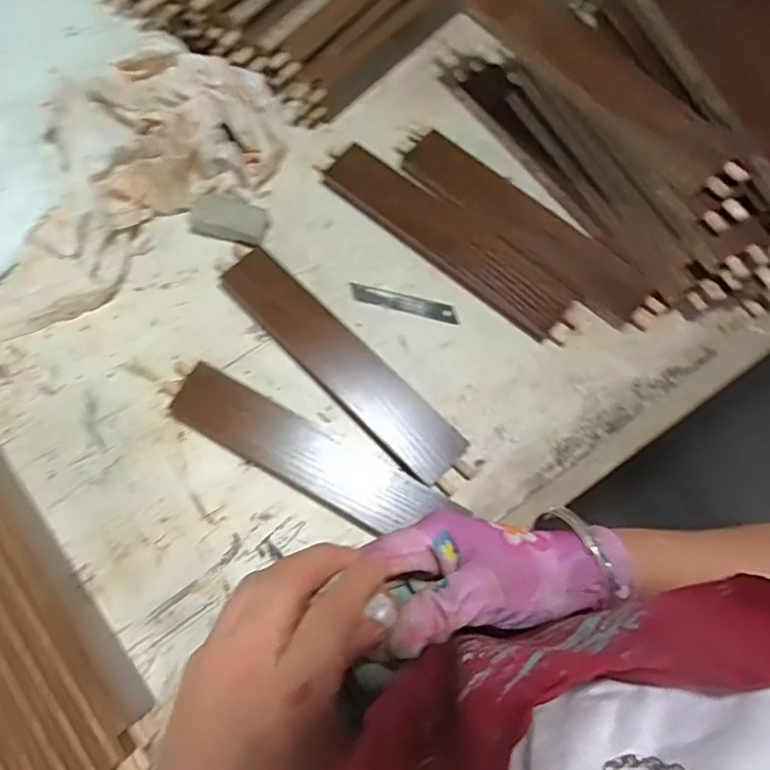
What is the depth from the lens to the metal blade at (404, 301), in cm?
50.2
